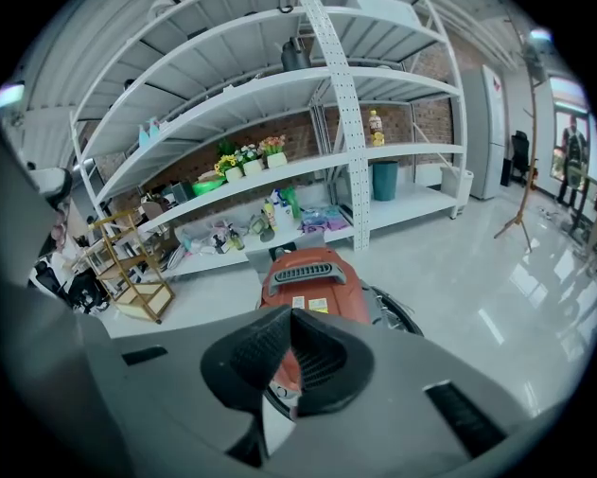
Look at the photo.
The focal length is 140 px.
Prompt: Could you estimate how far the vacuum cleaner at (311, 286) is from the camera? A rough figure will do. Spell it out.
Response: twenty-seven centimetres

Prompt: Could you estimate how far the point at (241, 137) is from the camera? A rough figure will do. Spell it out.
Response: one hundred five centimetres

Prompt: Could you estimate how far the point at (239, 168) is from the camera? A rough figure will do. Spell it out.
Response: eighty-eight centimetres

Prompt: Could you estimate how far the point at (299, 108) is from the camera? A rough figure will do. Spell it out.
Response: ninety centimetres

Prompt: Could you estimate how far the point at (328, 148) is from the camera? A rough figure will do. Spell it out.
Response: one hundred eight centimetres

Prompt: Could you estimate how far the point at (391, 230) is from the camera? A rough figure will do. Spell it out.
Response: one hundred two centimetres

